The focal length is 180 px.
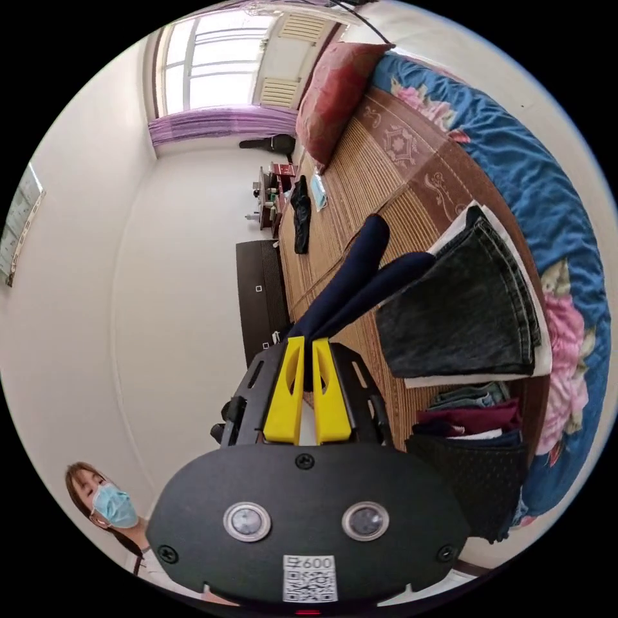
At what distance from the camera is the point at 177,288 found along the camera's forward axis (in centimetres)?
217.1

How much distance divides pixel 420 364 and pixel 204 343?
8.202 ft

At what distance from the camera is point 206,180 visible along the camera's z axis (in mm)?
2407

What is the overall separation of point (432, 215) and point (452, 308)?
0.755 feet

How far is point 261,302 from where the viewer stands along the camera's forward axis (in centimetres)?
247.6

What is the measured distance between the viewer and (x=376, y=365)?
727 mm

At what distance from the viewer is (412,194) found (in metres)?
0.374

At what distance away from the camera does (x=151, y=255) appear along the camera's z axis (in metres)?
2.059

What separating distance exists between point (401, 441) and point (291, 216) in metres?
1.860

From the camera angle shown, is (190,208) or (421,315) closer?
(421,315)

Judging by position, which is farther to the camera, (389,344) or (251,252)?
(251,252)

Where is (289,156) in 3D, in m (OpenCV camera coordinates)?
(-0.406, -3.357, 2.905)

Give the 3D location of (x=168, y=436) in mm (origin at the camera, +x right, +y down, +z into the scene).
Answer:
(-2050, 1751, 1792)

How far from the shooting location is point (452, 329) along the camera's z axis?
32.0 cm

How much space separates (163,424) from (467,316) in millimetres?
3243

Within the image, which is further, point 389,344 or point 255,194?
point 255,194

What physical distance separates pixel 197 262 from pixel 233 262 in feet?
1.794

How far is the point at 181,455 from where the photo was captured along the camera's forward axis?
5.905 feet

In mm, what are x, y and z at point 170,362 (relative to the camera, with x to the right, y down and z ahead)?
(-1900, 631, 2002)

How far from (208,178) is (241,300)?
8.068 ft

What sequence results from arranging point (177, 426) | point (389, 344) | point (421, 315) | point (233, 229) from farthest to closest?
point (233, 229) → point (177, 426) → point (389, 344) → point (421, 315)

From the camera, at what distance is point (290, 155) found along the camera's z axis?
294.5 cm

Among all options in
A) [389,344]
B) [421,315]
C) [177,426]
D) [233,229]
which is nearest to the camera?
[421,315]
